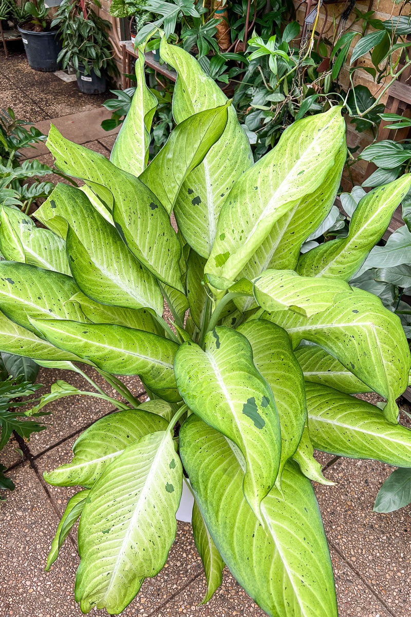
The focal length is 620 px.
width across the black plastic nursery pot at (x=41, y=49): 0.2 meters
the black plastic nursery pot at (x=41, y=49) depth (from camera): 3.8 meters
